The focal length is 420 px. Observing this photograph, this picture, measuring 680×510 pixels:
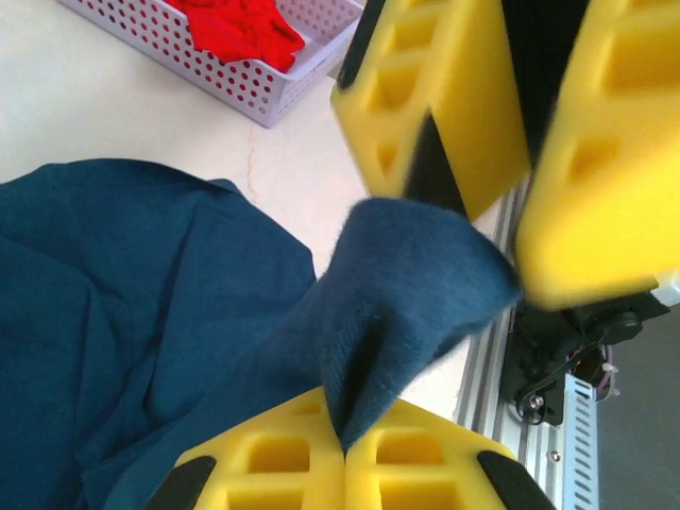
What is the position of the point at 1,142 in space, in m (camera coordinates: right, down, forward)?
(-0.307, -0.101, 0.375)

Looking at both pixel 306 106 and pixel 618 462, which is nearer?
pixel 618 462

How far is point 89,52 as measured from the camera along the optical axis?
47.3 centimetres

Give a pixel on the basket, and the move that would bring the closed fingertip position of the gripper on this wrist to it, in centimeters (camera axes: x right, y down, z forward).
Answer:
(244,91), offset (-11.2, -22.2, 38.5)

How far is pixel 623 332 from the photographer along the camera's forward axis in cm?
36.7

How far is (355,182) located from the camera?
1.678 feet

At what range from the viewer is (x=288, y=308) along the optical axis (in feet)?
1.241

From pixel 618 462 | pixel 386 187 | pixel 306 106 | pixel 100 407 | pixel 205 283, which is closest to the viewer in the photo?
pixel 386 187

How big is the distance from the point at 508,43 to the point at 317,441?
92mm

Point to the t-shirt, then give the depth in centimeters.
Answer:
(414, 276), 5.6 centimeters

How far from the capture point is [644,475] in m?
0.427

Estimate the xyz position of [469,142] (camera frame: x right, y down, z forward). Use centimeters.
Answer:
(2.6, -2.3, 8.4)

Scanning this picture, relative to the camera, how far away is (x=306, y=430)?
0.235 feet

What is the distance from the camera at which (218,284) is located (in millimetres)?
365

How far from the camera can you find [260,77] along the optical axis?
45.4 centimetres

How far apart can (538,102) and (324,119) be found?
18.49 inches

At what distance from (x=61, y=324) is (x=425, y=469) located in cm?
30.5

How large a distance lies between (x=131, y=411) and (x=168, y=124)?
1.017 ft

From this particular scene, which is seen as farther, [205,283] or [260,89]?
[260,89]
